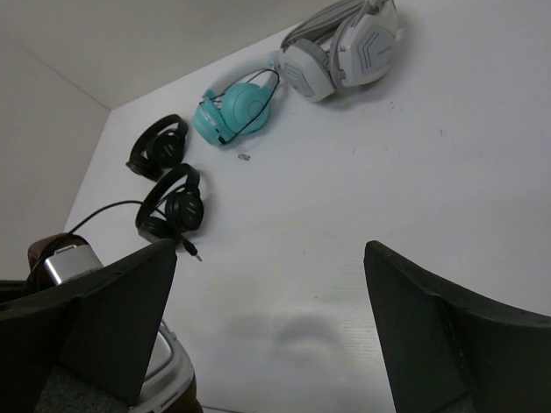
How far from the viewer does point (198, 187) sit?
0.637 m

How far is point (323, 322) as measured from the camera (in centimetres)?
40.6

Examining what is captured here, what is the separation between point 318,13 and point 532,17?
1.031 ft

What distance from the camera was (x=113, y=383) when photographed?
0.319 ft

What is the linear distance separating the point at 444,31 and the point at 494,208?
0.291 meters

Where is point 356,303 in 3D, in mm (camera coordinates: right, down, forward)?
(93, 112, 394)

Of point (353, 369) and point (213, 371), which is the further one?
point (213, 371)

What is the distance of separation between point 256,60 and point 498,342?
0.690 metres

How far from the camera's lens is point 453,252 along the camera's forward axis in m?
0.363

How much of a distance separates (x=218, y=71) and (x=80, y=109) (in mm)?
420

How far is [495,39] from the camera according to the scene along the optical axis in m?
0.443

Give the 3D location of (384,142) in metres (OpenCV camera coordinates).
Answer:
(0.149, -0.087, 0.466)

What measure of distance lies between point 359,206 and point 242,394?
27.5cm

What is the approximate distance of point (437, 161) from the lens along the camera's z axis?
1.361 feet

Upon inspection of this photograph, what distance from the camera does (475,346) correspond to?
0.207 feet

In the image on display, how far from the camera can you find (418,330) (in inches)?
3.54

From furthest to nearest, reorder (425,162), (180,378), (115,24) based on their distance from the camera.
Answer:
(115,24), (425,162), (180,378)

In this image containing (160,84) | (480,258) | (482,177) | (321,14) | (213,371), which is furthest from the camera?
(160,84)

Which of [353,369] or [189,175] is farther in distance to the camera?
[189,175]

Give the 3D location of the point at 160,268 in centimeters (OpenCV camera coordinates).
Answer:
(-4.4, 2.4, 13.3)

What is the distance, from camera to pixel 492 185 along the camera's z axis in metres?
0.370

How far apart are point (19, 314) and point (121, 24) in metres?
0.829

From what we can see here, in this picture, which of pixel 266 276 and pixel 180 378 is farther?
pixel 266 276
